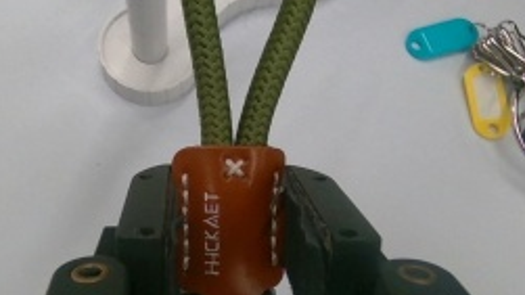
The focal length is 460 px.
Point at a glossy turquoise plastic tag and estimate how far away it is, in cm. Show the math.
Location: (448, 38)
Edge pixels: (406, 47), (475, 31)
Apparent size = √((475 - 406)² + (47 - 31)²) = 71 px
Real size ≈ 4.7 cm
Distance from the camera = focal length · real size / apparent size = 460 · 4.7 / 71 = 30.5 cm
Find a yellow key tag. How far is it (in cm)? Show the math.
Location: (486, 88)
Edge pixels: (479, 63), (494, 138)
Apparent size = √((494 - 479)² + (138 - 63)²) = 76 px
Real size ≈ 4.8 cm
Distance from the camera = focal length · real size / apparent size = 460 · 4.8 / 76 = 29.1 cm
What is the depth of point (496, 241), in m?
0.260
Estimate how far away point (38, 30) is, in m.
0.268
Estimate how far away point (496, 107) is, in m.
0.275
